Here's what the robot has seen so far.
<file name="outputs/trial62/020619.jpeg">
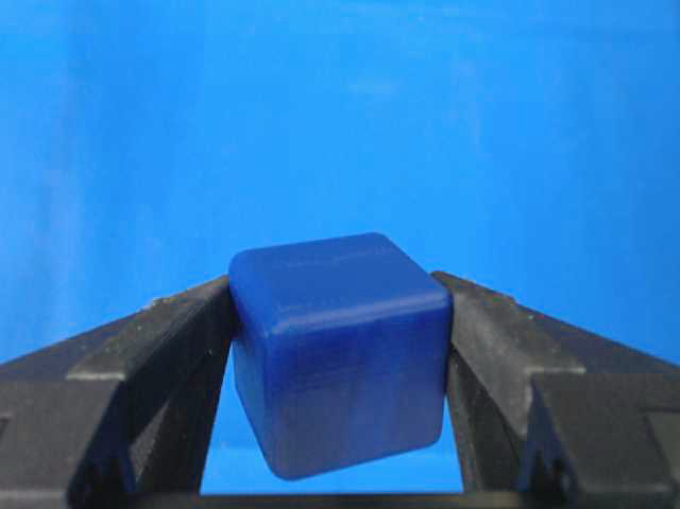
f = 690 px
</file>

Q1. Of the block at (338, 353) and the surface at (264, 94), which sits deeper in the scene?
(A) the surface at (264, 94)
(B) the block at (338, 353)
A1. A

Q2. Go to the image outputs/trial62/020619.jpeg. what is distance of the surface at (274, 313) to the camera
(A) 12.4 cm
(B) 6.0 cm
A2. A

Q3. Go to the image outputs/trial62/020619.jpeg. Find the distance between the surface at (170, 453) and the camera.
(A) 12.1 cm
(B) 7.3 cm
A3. A

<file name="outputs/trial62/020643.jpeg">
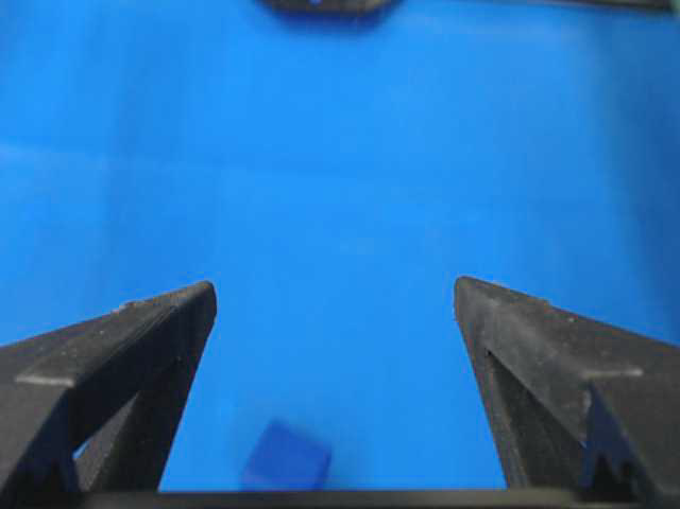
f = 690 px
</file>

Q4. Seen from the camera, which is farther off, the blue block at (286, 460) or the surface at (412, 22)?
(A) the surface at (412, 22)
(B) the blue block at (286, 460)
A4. A

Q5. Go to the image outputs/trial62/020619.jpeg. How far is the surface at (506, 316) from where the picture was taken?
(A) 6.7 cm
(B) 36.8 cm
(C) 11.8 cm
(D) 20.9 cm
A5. C

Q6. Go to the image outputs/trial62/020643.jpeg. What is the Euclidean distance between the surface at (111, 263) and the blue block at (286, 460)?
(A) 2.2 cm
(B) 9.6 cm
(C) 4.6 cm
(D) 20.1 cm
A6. D

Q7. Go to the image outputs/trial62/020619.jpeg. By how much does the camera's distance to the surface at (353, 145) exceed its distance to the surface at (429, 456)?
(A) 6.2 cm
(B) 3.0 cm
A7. A

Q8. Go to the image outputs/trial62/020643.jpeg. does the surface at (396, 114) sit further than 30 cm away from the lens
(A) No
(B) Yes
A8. B

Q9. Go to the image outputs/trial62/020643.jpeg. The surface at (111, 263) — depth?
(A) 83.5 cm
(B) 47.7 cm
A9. B

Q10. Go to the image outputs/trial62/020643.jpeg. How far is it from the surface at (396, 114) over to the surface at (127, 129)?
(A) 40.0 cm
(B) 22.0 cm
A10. B

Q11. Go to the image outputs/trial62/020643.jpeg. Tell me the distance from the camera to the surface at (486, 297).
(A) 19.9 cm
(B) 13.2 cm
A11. B

